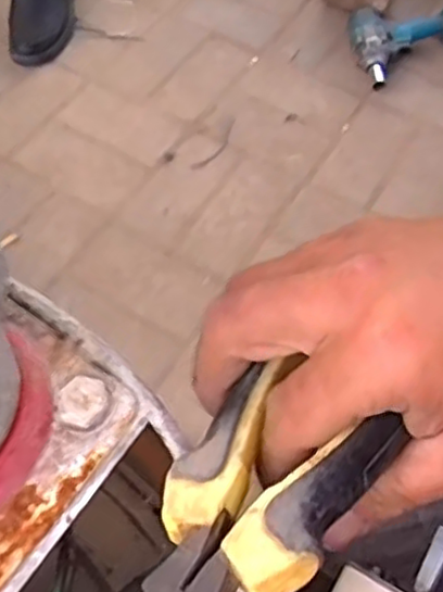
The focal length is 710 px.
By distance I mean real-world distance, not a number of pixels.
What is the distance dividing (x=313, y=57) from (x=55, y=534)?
3.266 ft

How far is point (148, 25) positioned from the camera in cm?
116.2

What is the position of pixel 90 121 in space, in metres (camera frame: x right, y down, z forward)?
(-0.199, -0.267, 1.071)

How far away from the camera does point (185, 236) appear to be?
3.130 feet

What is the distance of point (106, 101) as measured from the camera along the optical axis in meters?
1.094

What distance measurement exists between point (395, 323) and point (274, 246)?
0.791 metres

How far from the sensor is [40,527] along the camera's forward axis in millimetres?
223

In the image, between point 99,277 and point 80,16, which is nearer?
point 99,277

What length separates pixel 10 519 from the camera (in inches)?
8.83

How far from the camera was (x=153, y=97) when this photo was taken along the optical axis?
3.603 feet

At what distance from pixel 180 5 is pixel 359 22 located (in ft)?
1.051

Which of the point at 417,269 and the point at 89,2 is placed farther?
the point at 89,2

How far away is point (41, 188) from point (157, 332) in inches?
10.56

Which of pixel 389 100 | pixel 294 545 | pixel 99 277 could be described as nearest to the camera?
pixel 294 545

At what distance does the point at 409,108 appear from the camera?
40.16 inches

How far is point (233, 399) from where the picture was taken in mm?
231

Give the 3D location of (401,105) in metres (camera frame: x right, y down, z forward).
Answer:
(0.272, -0.287, 1.024)

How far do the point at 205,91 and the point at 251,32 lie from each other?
14.8 centimetres

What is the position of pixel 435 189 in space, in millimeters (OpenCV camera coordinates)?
(311, -154, 994)

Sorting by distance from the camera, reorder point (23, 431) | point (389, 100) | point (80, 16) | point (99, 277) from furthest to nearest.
point (80, 16)
point (389, 100)
point (99, 277)
point (23, 431)

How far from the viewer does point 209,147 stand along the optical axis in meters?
1.032

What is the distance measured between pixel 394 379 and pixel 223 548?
6.2cm

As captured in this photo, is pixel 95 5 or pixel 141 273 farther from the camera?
pixel 95 5
